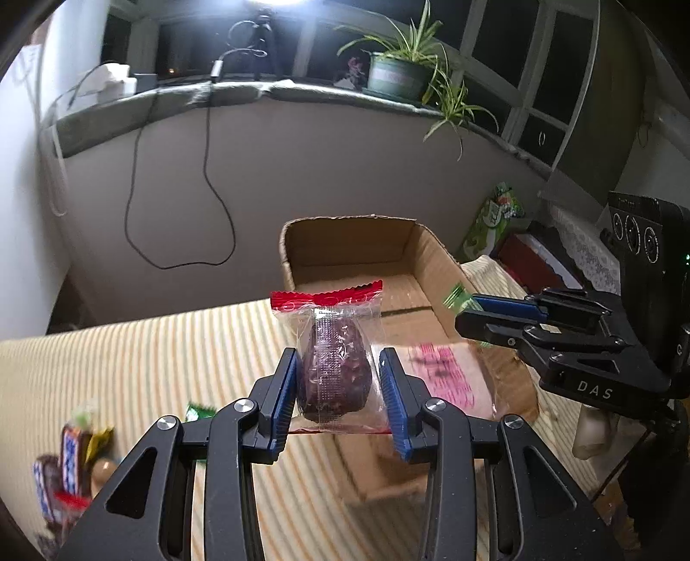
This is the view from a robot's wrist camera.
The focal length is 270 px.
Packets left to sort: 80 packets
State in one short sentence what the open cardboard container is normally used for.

It is normally used for storing or carrying things.

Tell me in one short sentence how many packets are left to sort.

There are 80 packets left to sort.

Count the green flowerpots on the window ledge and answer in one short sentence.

There is one green flowerpot on the window ledge.

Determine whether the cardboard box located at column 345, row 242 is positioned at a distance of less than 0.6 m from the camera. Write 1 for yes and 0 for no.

1

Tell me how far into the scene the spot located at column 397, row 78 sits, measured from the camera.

0.45 m.

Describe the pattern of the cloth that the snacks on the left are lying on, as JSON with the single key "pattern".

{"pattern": "striped"}

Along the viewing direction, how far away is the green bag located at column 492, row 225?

0.76 m.

